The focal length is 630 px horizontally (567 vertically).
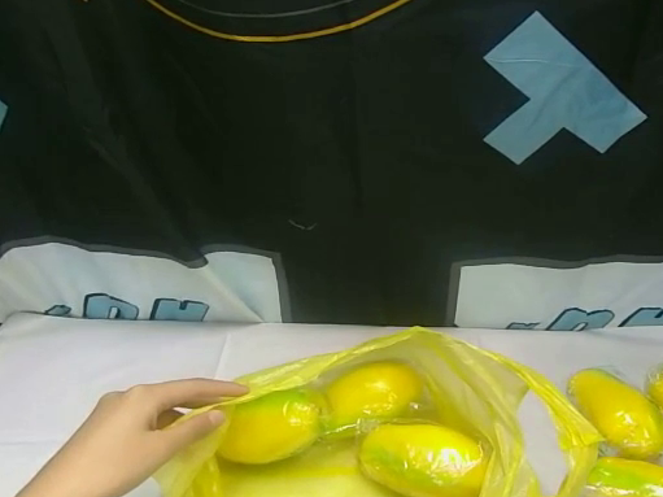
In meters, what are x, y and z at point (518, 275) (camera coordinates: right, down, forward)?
(0.203, 0.032, 0.667)

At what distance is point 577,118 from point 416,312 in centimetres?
30.6

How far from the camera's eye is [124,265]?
712mm

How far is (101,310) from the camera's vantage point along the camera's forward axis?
77.0 centimetres

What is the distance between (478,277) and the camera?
26.64 inches

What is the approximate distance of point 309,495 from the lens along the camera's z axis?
54.6cm

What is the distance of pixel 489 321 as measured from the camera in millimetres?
730

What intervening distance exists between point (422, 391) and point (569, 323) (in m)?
0.233

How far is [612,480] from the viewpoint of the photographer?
472 mm

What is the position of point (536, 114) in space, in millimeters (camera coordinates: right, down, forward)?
(172, -125, 512)

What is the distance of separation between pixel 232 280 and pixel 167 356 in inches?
4.50

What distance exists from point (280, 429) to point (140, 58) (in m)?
0.371

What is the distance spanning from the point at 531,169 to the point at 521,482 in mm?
298

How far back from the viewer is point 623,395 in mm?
554

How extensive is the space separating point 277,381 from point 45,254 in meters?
0.380

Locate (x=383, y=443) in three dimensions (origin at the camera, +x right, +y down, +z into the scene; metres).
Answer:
(0.045, 0.184, 0.531)

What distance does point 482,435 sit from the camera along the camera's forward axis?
502mm

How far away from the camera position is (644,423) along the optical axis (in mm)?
520
